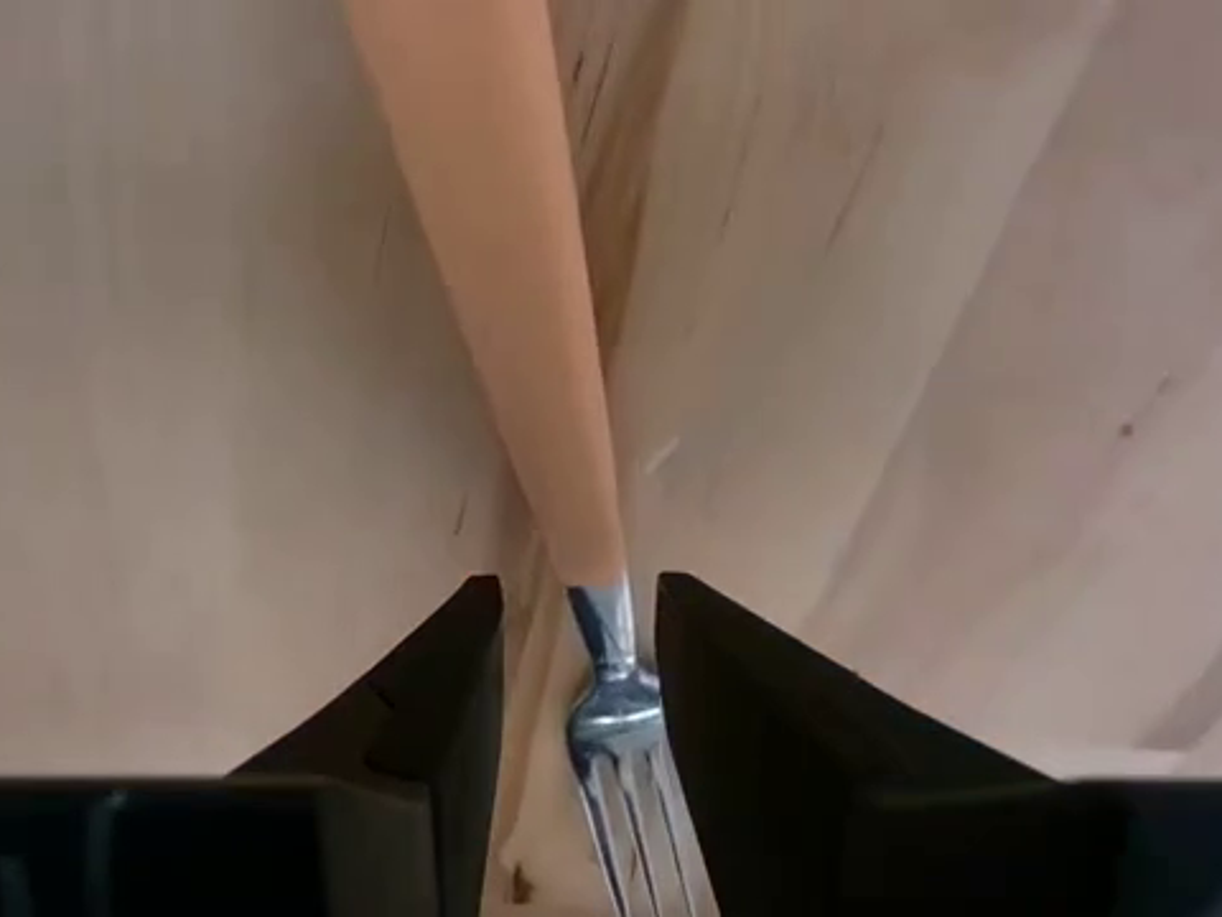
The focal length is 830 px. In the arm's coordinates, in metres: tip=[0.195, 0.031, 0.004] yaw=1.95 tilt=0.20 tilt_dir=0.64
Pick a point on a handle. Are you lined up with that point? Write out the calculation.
Handle: at (474, 128)
Spot straight below the gripper: (583, 565)
Gap right in the image: about -0.013 m
Gap up in the image: about 0.058 m
Image right, in the arm's axes = (cos(yaw), sin(yaw)) = (cos(1.95), sin(1.95)) = (-0.370, 0.929)
Image up, in the arm's axes = (-sin(yaw), cos(yaw)) = (-0.929, -0.370)
Move = gap right * image right + gap up * image up = -0.013 * (-0.370, 0.929) + 0.058 * (-0.929, -0.370) = (-0.049, -0.034) m
New position = tip + move = (0.195, 0.031) + (-0.049, -0.034) = (0.146, -0.003) m
Distance to move = sqrt((-0.049)^2 + (-0.034)^2) = 0.060 m
Lined up (within 0.02 m)? 0.060 >= 0.02, so no
